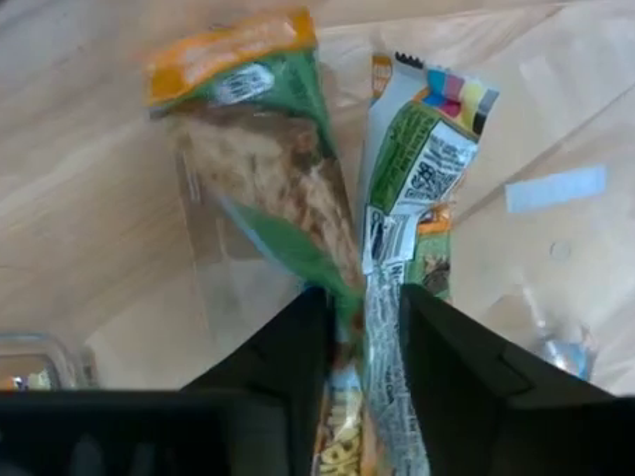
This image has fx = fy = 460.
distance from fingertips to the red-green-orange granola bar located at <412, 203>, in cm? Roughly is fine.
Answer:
About 3 centimetres.
